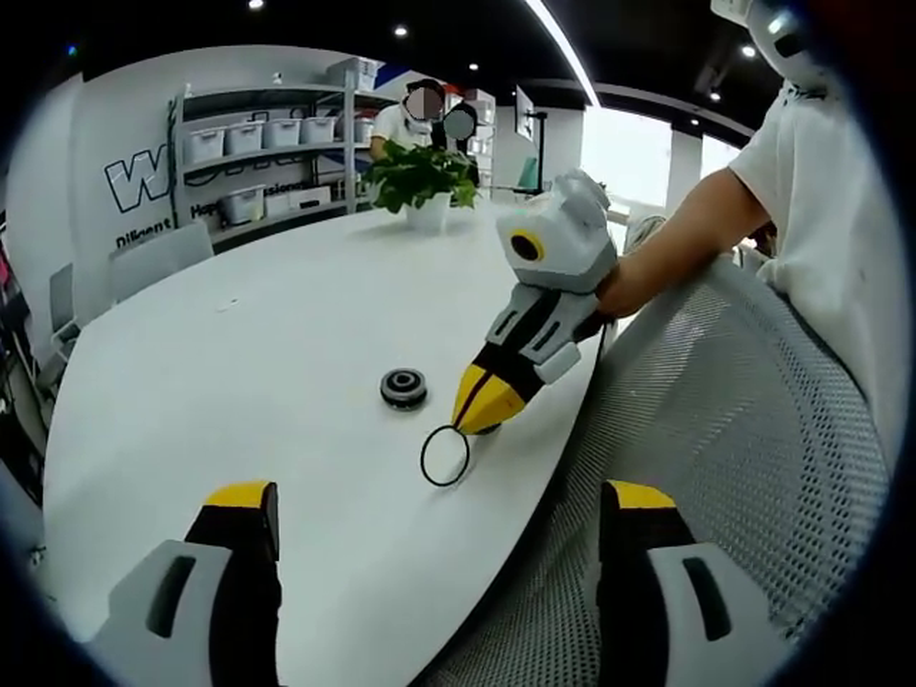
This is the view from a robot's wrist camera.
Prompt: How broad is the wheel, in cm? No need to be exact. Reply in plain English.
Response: Looks like 4 centimeters.

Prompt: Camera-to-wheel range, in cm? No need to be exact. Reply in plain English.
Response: That's 27 centimeters.

